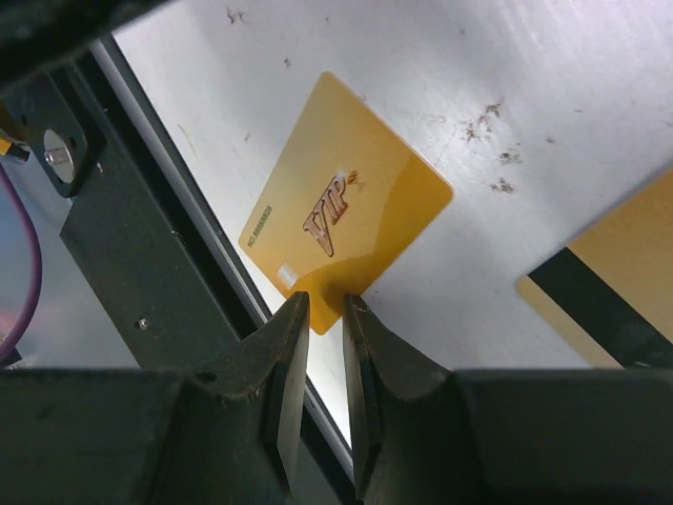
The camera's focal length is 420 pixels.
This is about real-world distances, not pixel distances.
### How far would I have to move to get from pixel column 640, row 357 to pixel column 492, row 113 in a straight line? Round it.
7 cm

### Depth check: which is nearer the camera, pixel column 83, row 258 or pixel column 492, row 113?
pixel column 492, row 113

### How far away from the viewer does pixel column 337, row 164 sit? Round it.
13 cm

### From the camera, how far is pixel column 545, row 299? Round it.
11 cm

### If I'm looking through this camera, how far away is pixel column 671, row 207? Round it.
8 cm

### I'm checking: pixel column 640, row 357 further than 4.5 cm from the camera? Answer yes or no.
yes

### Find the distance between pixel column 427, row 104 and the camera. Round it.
11 cm

